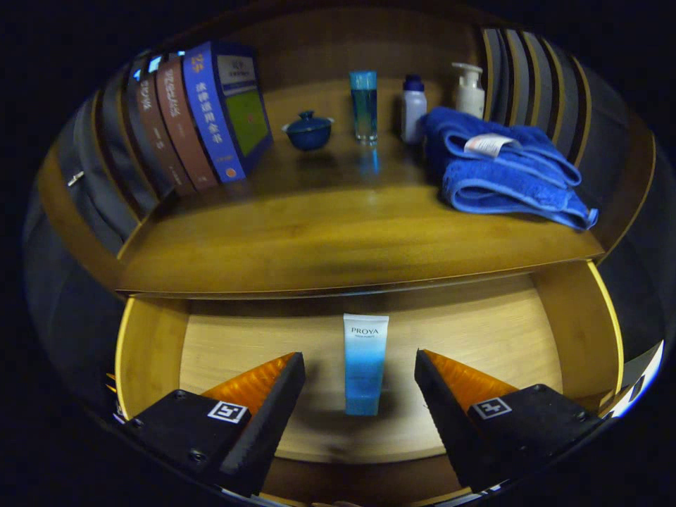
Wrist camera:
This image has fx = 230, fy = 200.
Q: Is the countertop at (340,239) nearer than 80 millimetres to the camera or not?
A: No
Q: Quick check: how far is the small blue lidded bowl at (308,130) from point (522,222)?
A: 268 millimetres
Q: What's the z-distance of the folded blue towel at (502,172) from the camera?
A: 137 millimetres
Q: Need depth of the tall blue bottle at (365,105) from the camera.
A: 247 millimetres
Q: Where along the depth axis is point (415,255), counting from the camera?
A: 148 millimetres
